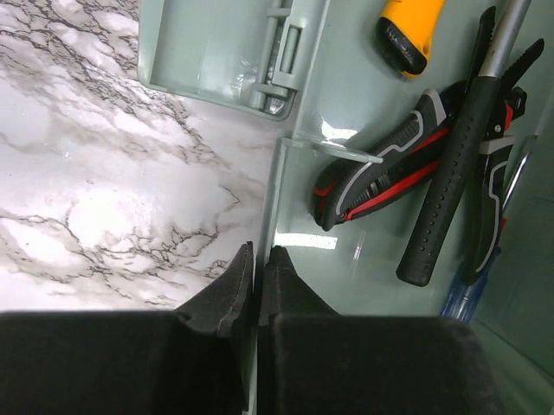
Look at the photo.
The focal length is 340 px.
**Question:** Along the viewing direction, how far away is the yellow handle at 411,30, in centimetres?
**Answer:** 19.2 cm

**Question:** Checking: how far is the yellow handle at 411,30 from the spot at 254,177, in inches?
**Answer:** 5.0 in

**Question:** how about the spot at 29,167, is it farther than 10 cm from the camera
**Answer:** yes

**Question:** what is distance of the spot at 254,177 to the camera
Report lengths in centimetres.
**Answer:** 22.7 cm

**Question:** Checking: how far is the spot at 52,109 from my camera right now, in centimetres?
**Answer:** 19.6 cm

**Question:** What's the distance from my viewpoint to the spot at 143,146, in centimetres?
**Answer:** 21.0 cm

